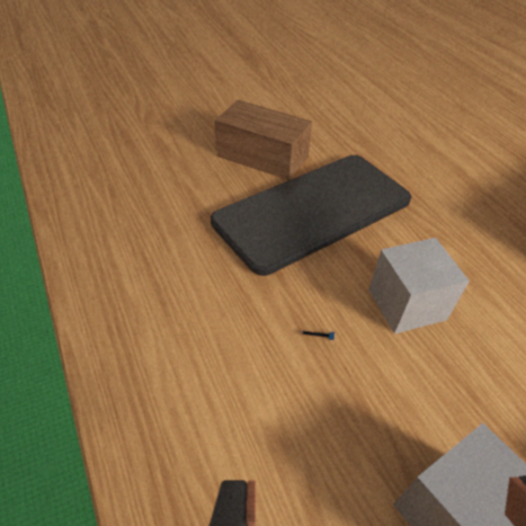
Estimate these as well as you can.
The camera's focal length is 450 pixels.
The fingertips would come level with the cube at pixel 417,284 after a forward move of 0.136 metres.
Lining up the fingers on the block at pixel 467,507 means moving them 0.047 metres right and 0.037 metres down.
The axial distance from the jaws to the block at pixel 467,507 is 0.045 metres.
